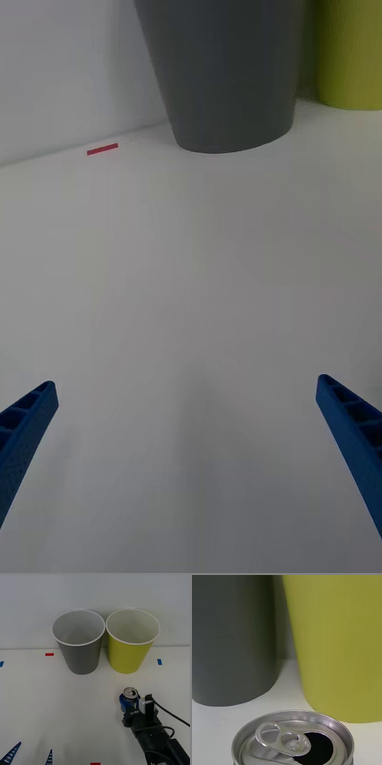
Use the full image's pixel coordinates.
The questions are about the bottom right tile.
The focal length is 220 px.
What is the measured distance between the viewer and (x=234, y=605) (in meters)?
0.258

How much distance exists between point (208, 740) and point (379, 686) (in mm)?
213

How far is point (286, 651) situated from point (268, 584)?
156 mm

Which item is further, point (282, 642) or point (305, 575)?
point (282, 642)

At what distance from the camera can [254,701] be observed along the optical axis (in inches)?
12.82

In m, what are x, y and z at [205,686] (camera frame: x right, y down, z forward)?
(-0.114, 0.023, 0.307)

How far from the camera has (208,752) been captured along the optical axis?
0.800 ft

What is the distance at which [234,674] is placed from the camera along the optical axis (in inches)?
11.89

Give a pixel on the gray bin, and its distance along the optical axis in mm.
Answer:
(218, 616), 257 mm

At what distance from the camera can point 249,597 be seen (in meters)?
0.267

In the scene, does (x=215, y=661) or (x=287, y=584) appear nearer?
(x=287, y=584)

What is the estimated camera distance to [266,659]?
330 mm

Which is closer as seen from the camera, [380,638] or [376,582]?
[376,582]

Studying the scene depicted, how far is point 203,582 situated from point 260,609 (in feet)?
0.246

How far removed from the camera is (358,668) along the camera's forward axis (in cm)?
22.9

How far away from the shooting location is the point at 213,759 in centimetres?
23.3

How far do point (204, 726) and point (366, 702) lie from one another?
0.210m

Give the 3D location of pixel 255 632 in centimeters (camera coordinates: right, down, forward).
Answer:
(-4.1, -4.8, 29.3)
